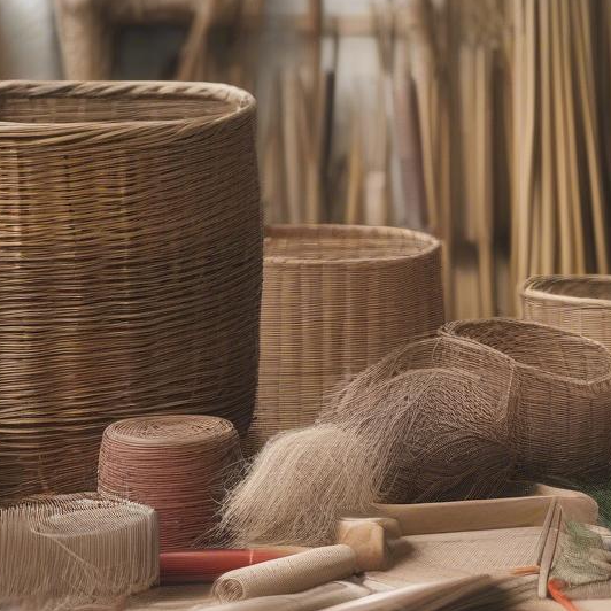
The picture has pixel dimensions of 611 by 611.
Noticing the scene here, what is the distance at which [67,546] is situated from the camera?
98 cm

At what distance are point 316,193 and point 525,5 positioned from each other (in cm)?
57

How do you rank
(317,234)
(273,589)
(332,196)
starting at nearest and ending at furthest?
1. (273,589)
2. (317,234)
3. (332,196)

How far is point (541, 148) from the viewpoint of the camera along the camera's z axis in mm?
2656

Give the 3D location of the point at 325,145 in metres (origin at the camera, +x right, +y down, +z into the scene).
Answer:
(0.04, -0.33, 2.74)

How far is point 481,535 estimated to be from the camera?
46.6 inches

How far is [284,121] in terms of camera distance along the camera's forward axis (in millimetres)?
2733

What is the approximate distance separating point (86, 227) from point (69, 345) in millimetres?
102

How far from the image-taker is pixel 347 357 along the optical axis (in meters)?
1.66

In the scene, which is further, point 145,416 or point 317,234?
point 317,234

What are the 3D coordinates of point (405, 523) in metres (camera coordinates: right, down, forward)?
(0.09, 0.19, 1.20)

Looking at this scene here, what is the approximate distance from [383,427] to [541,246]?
1476mm

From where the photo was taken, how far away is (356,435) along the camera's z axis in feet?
3.96

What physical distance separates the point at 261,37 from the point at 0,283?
172 cm

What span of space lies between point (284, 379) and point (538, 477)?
1.42 ft

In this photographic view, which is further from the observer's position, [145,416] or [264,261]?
[264,261]

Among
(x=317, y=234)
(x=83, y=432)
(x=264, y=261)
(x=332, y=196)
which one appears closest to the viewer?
(x=83, y=432)

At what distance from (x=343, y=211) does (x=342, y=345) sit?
1.13 m

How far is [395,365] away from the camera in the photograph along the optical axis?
1405 millimetres

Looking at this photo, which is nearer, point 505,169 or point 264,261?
point 264,261

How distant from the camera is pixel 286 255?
188 centimetres

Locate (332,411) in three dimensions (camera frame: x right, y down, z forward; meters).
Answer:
(0.03, 0.11, 1.33)

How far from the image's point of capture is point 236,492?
1.10 m
